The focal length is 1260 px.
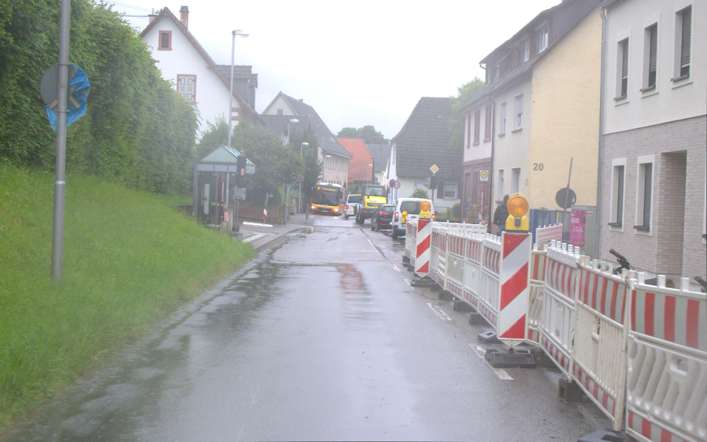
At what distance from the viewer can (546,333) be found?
39.9ft

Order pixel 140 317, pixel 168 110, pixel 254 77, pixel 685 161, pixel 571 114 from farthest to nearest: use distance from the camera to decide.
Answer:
pixel 254 77 → pixel 571 114 → pixel 168 110 → pixel 685 161 → pixel 140 317

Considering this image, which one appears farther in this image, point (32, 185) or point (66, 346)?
point (32, 185)

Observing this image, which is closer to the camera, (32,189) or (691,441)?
(691,441)

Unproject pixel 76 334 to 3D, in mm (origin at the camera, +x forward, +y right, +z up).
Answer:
(11228, -2444, -1041)

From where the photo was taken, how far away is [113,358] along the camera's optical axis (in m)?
12.1

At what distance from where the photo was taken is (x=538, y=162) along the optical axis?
47444 mm

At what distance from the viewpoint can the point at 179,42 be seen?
2818 inches

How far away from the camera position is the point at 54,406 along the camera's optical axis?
31.1ft

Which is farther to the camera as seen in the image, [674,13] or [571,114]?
[571,114]

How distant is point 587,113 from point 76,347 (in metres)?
37.7

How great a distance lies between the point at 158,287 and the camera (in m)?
17.2

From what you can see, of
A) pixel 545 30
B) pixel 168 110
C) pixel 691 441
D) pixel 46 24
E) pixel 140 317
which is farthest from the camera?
pixel 545 30

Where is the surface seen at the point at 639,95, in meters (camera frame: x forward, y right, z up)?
(27.84, 6.36, 2.65)

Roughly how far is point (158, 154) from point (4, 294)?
30.3 m

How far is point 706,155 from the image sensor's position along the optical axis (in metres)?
22.7

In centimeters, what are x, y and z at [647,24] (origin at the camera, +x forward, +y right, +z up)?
(2752, 647, 417)

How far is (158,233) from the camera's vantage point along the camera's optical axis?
25.6 meters

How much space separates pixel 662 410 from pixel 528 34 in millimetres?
47393

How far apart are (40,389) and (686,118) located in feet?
57.0

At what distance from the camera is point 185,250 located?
1001 inches

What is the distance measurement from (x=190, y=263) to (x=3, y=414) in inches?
550

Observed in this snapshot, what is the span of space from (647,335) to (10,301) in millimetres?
6587
